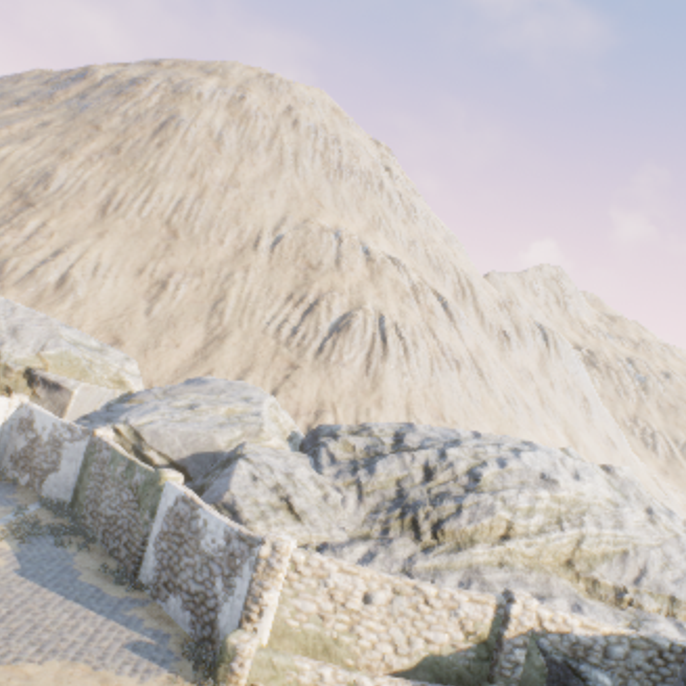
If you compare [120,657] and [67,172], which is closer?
[120,657]

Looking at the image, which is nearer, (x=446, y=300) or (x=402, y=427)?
(x=402, y=427)

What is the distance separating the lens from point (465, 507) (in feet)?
73.2

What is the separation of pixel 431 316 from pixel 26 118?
170 feet

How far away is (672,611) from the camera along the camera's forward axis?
2007 centimetres

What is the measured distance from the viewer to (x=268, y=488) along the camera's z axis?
21932mm

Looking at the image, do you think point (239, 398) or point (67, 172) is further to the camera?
point (67, 172)

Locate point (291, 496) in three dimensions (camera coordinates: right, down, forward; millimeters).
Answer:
(-1587, 4993, 21778)

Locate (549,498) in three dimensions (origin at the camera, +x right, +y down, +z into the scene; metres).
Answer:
(7.42, 5.60, 23.39)

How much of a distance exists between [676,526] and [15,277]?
161ft

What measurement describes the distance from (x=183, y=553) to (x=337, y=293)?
44953 mm

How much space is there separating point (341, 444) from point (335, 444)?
0.26 meters

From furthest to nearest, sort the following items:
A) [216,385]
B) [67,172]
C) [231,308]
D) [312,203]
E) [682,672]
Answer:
[312,203], [67,172], [231,308], [216,385], [682,672]

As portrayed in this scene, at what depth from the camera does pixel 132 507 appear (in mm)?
21342

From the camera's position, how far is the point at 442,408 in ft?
181

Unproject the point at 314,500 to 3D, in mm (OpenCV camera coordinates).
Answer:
(-868, 5261, 22284)

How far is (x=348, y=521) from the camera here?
2201 centimetres

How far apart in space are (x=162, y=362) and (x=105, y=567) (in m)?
31.2

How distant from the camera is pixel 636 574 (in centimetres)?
2160

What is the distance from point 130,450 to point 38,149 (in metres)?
55.5

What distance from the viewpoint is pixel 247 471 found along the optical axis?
22.6 meters

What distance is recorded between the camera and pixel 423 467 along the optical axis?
25128mm

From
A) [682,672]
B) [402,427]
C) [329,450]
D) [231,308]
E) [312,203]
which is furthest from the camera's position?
[312,203]
